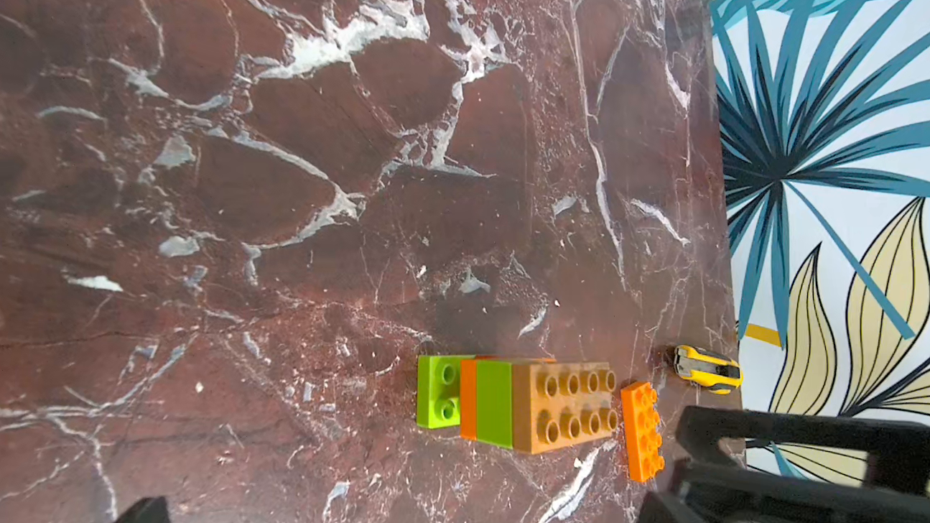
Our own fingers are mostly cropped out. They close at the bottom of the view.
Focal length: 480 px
Does the extended centerline of the gripper come within 0.04 m of the orange brick at (564, 394)?
1. No 2. Yes

1

By how much should the gripper move forward to bring its tips level with the orange brick at (564, 394)?
1. 0.04 m 2. 0.09 m 3. 0.01 m 4. 0.02 m

2

